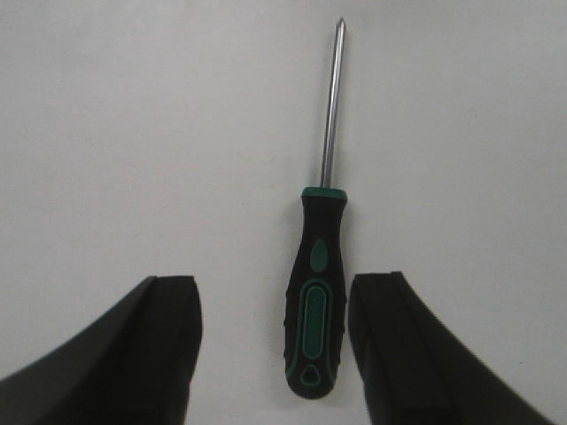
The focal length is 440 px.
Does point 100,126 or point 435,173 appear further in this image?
point 100,126

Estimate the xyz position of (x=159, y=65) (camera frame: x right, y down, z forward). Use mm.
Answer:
(-74, -82, 283)

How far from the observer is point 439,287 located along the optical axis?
245 mm

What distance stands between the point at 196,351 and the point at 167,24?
23.5 centimetres

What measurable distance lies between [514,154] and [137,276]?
232 millimetres

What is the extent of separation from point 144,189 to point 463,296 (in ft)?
0.651

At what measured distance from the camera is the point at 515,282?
9.47 inches

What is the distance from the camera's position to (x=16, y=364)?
0.274 m

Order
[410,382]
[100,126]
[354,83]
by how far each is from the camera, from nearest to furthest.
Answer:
[410,382] → [354,83] → [100,126]

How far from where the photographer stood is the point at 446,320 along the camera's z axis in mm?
244

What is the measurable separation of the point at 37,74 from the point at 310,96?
18.3 centimetres

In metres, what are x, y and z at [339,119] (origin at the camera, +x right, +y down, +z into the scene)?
(0.039, -0.044, 0.263)

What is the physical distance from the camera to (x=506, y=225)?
244 millimetres

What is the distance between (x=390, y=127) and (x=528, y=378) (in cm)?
15.6

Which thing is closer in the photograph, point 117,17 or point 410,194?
point 410,194

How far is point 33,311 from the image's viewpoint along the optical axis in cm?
27.8

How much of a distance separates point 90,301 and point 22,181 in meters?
0.092

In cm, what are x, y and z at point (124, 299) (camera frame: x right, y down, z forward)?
(-3.3, 2.4, 9.8)

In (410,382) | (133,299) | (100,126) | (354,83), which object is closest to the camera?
(410,382)

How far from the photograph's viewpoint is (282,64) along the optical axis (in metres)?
0.271

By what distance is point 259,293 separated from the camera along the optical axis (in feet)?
0.846

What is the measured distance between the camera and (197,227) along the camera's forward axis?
0.878ft

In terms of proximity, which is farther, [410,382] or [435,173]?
[435,173]
